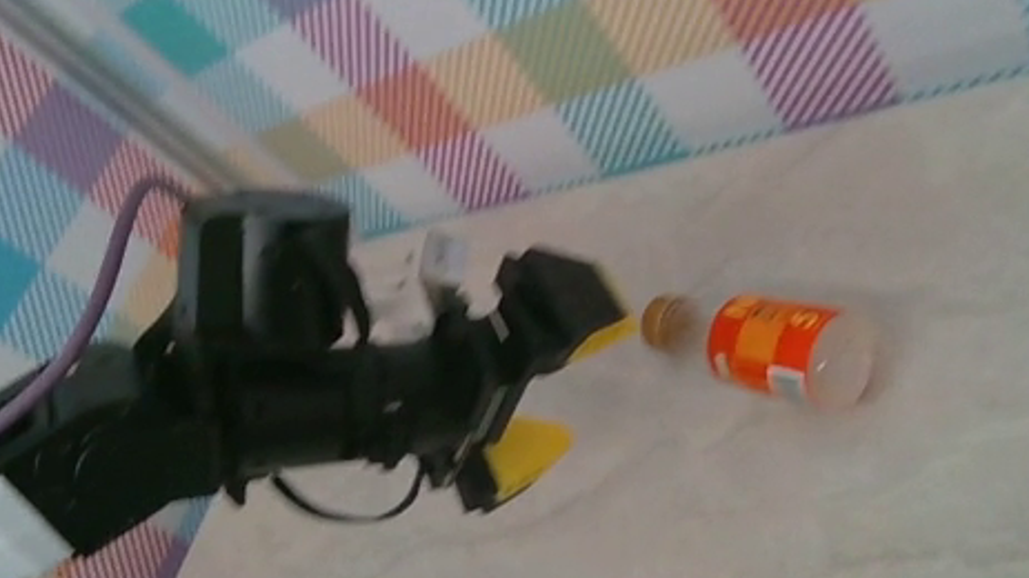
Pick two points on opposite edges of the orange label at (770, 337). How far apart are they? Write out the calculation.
True span ≈ 5.4 cm
Edges: (760, 389), (778, 300)
Span in the image = √((778 − 760)² + (389 − 300)²) = 91 px
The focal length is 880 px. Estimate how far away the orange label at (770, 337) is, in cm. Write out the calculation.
Distance = focal length × true span ÷ span in the image = 880 × 5.4 ÷ 91 = 52.2 cm
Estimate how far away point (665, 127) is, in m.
0.738
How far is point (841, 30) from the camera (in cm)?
60.5
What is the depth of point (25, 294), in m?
0.844
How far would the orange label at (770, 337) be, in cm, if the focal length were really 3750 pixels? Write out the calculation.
Distance = focal length × true span ÷ span in the image = 3750 × 5.4 ÷ 91 = 222.5 cm
